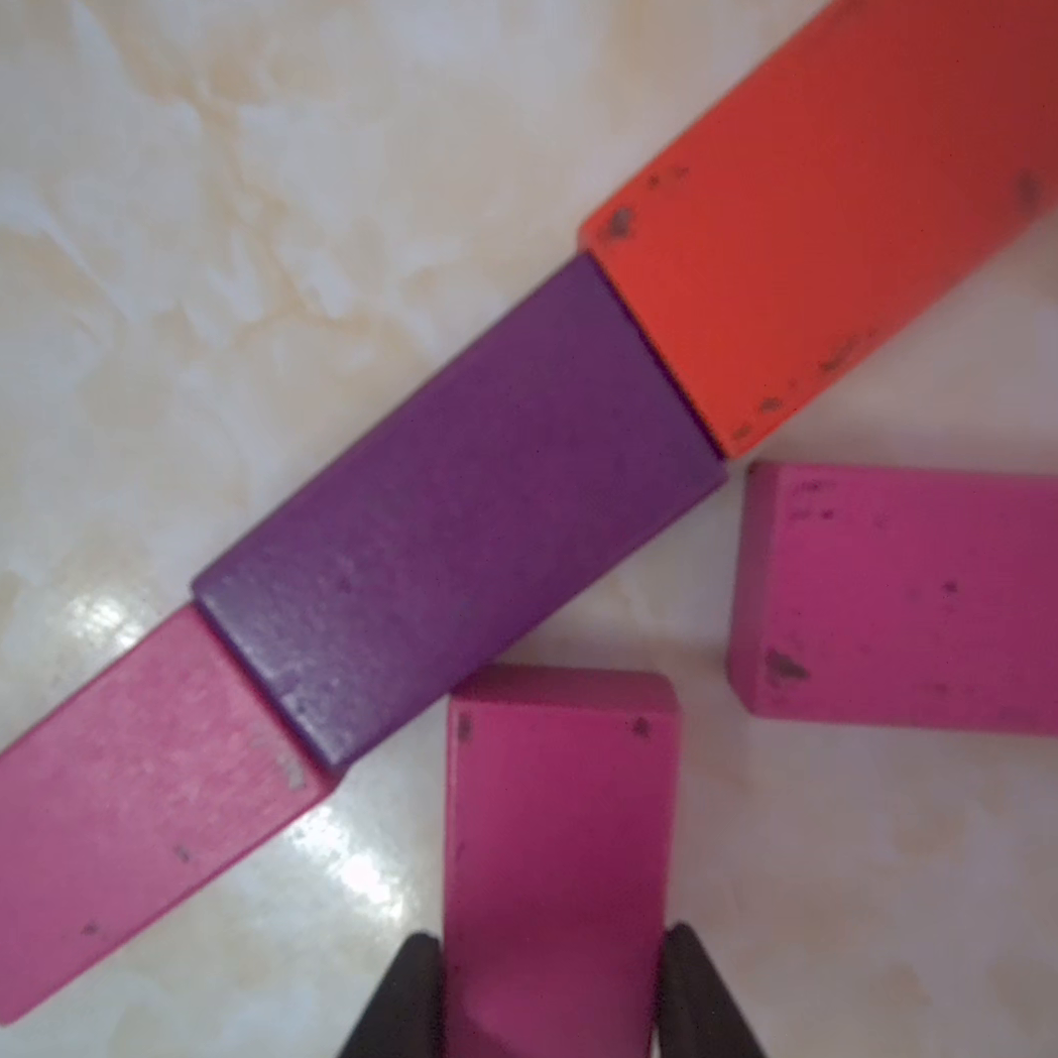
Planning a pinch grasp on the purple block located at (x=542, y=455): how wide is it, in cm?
approximately 2.8cm
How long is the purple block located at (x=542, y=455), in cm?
approximately 5.9cm
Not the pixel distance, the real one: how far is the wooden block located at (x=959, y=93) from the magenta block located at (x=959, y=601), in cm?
approximately 5.0cm
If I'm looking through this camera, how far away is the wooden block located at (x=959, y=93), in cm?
approximately 6.9cm
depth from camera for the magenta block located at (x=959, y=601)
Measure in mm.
approximately 79mm
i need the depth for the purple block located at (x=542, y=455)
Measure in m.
approximately 0.078m
